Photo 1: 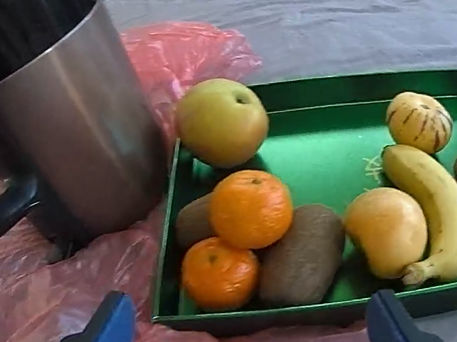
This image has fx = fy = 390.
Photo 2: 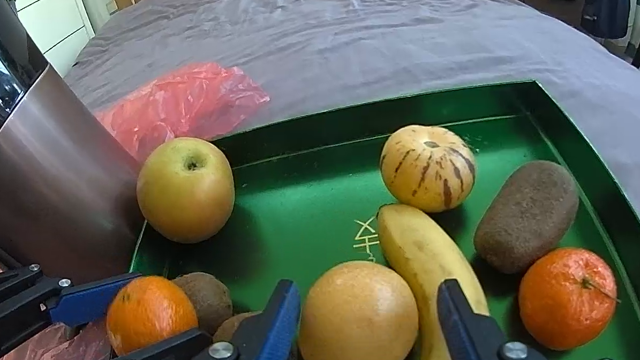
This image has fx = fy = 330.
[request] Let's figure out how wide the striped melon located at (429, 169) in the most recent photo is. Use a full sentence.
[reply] A grasp on the striped melon located at (429, 169) in the most recent photo requires a jaw opening of about 5.2 centimeters.
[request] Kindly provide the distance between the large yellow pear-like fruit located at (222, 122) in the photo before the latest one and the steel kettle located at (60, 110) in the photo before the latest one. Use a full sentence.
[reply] Going straight from the large yellow pear-like fruit located at (222, 122) in the photo before the latest one to the steel kettle located at (60, 110) in the photo before the latest one covers 11.1 centimeters.
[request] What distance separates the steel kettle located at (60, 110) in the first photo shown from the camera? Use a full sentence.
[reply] The steel kettle located at (60, 110) in the first photo shown has a depth from the camera of 20.8 centimeters.
